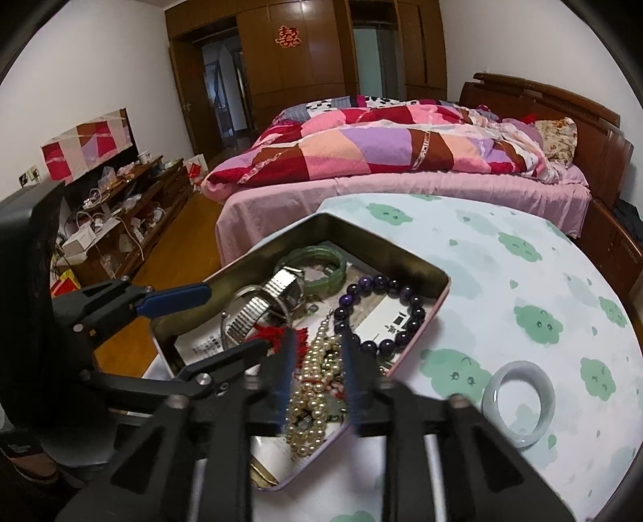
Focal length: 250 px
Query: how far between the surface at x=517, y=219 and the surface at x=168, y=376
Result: 47.9 centimeters
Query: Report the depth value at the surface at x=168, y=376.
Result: 17.5 centimeters
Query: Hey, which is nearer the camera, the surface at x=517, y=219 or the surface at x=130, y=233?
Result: the surface at x=517, y=219
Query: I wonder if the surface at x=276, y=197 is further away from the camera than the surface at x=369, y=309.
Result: yes
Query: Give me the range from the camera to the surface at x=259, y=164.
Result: 78.8 centimeters
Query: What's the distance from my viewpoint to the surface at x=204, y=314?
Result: 20.1 centimeters
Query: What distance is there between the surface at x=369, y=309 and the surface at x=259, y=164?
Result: 75.0 centimeters
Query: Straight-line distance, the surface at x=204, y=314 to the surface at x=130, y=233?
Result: 152.8 centimeters
